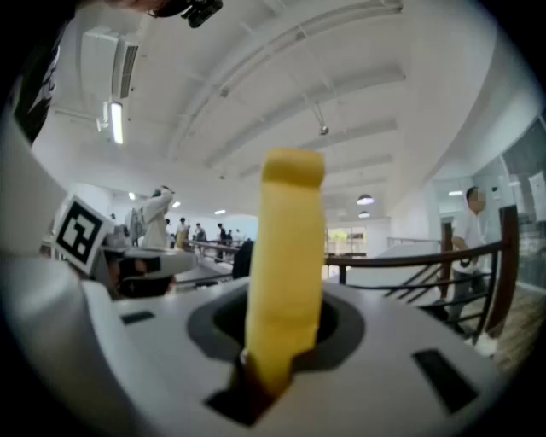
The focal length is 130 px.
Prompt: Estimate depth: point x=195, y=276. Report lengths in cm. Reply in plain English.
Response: Looking through the camera, point x=195, y=276 is about 109.2 centimeters away.

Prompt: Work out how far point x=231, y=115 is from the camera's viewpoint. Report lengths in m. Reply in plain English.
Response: The camera is separated from point x=231, y=115 by 2.164 meters.

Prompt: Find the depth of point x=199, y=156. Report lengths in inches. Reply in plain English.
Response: The z-distance from the camera to point x=199, y=156 is 132.3 inches.

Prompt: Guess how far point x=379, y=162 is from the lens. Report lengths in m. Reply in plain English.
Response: The camera is separated from point x=379, y=162 by 3.152 meters.

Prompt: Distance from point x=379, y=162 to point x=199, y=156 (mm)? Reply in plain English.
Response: distance from point x=199, y=156 to point x=379, y=162 is roughly 5498 millimeters

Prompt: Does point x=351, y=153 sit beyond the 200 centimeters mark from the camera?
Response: yes

